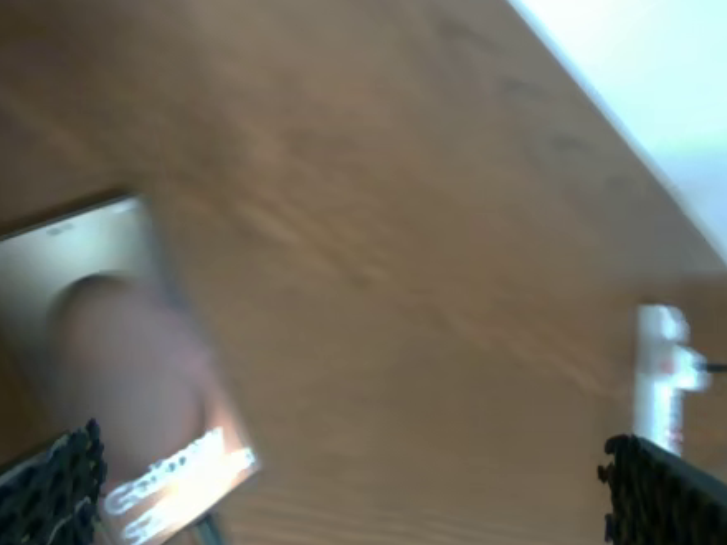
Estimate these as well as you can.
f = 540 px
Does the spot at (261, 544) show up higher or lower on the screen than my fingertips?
lower
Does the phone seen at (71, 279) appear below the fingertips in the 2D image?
no
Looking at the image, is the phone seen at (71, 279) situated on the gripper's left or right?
left
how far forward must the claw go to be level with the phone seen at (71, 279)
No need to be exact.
6 inches
